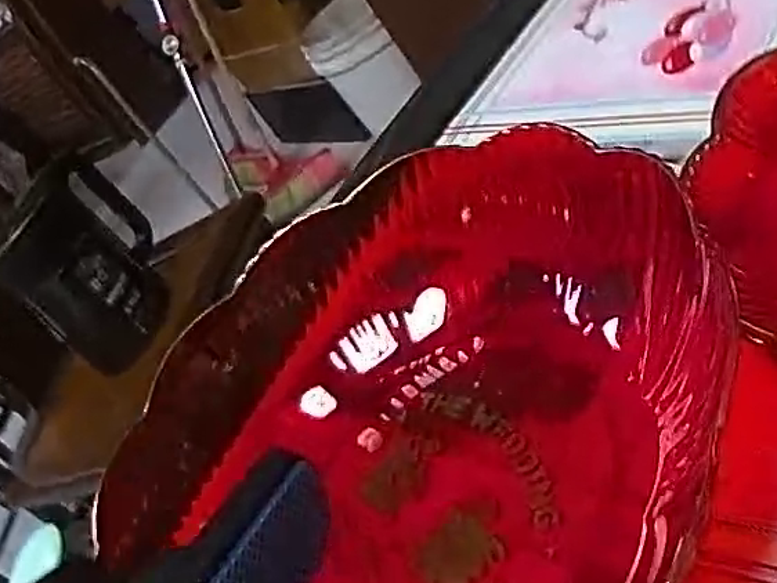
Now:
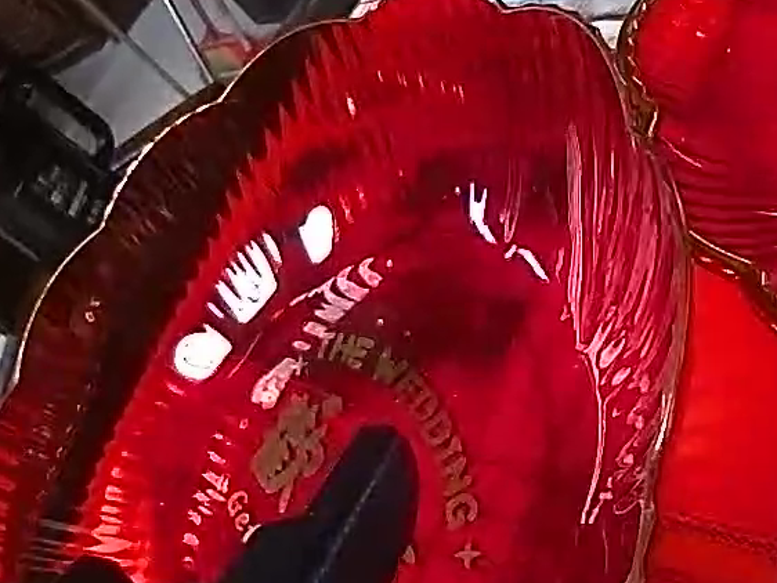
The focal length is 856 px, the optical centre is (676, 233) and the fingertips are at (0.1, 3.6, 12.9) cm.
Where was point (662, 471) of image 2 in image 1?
[711, 486]
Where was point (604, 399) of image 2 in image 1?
[663, 437]
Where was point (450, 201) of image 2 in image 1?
[538, 293]
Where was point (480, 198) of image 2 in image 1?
[575, 290]
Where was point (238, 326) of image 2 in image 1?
[345, 387]
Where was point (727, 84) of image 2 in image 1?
[758, 217]
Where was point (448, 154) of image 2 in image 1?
[539, 257]
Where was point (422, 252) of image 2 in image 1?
[511, 332]
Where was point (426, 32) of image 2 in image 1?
[528, 163]
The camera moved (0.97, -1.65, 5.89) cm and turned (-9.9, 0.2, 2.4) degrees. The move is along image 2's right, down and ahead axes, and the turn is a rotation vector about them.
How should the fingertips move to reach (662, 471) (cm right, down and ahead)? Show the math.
Match in image 1: (711, 486)
Lens distortion: small
Corrected for the turn = (711, 486) rotated by (9.9, -0.2, -2.4) degrees = (714, 330)
Shift in y = 330 - 471 = -141 px
Pixels from centre = 330 - 233 = 97 px
Depth = (focal length × move down - pixels from centre × move ahead) / shift = (856 × (-1.65) - 97 × 5.89) / (-141) = (-1412.4 - 571.33) / (-141) = -1983.73 / (-141) = 14.1 cm
Right of the camera = (x - centre x) × depth / focal length = (662 - 676) × 14.1 / 856 = -0.2 cm
Down from the camera = (y - centre y) × depth / focal length = (471 - 233) × 14.1 / 856 = 3.9 cm
From the fingertips = (right, down, depth) - fingertips = (-0.2, 3.9, 14.1) - (0.1, 3.6, 12.9) = (-0.3, 0.3, 1.2) cm
Would the fingertips close on that exact spot? maybe
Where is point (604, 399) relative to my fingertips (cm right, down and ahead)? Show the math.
Match in image 1: (663, 437)
Lens distortion: small
Corrected for the turn = (663, 437) rotated by (9.9, -0.2, -2.4) degrees = (666, 286)
Shift in y = 286 - 399 = -113 px
Pixels from centre = 286 - 233 = 53 px
Depth = (focal length × move down - pixels from centre × move ahead) / shift = (856 × (-1.65) - 53 × 5.89) / (-113) = (-1412.4 - 312.17) / (-113) = -1724.57 / (-113) = 15.3 cm
Right of the camera = (x - centre x) × depth / focal length = (604 - 676) × 15.3 / 856 = -1.3 cm
Down from the camera = (y - centre y) × depth / focal length = (399 - 233) × 15.3 / 856 = 3.0 cm
From the fingertips = (right, down, depth) - fingertips = (-1.3, 3.0, 15.3) - (0.1, 3.6, 12.9) = (-1.4, -0.6, 2.4) cm
Would the fingertips close on that exact spot? no
